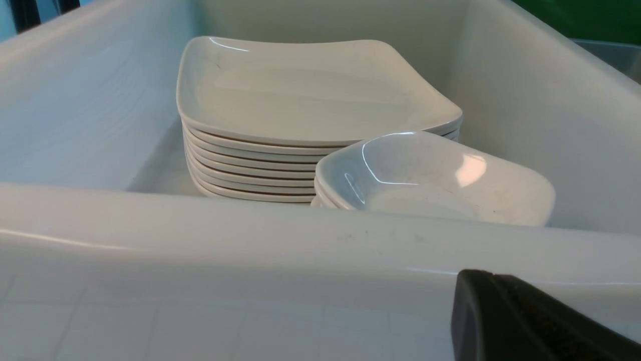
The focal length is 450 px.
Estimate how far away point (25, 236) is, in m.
0.130
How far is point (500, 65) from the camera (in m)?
0.468
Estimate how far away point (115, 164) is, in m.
0.394
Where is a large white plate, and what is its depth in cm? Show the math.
Pixel: (330, 94)
Endpoints: (176, 89), (442, 95)
Apparent span = √((442 − 176)² + (95 − 89)²) = 266 px
True span ≈ 24.1 cm
Distance from the camera = focal length × true span ÷ apparent span = 450 × 24.1 ÷ 266 = 40.8 cm
